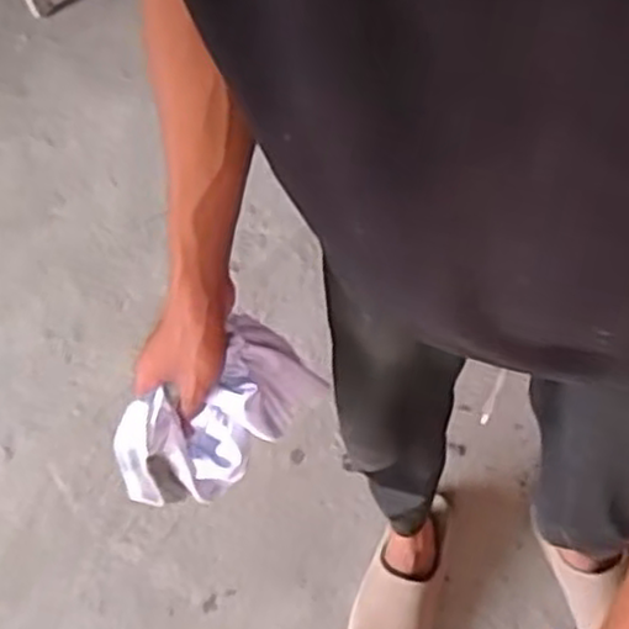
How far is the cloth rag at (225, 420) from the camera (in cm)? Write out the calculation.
Opposite edges: (128, 497), (288, 342)
True size ≈ 18.3 cm
Apparent size = √((288 − 128)² + (497 − 342)²) = 223 px
Focal length ≈ 880 px
Depth = focal length × true size / apparent size = 880 × 18.3 / 223 = 72.2 cm
